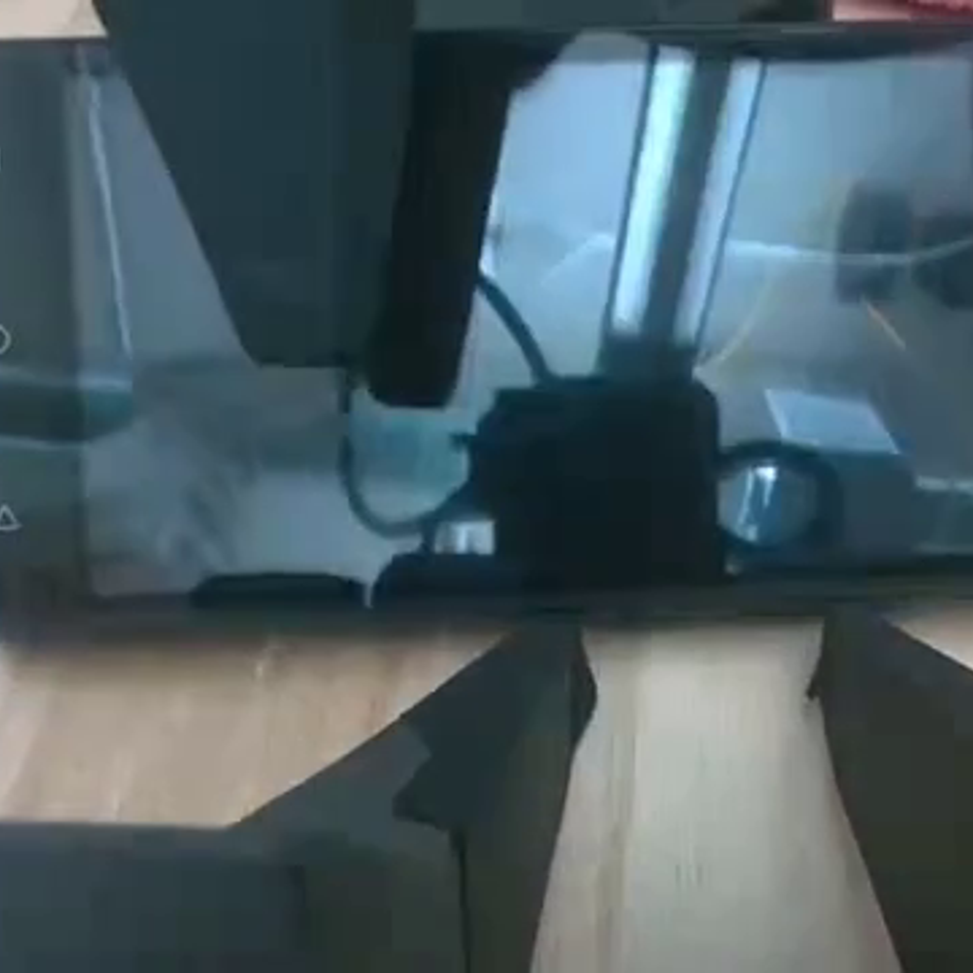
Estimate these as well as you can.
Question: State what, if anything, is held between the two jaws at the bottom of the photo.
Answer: Nothing is held between the two jaws; only the wooden surface shows in the gap.

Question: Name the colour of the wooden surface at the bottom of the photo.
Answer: The wooden surface is light brown.

Question: Where do I need to move, side to side and up and down, to be pointing at the black smartphone at pixel (528, 322)? Answer in a sentence.
Answer: Move the gripper 0.8 inches to the left and 1.5 inches up.

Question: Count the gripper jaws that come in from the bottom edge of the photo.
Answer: Two jaws come in from the bottom edge.

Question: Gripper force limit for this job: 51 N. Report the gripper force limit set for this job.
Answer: 51 N

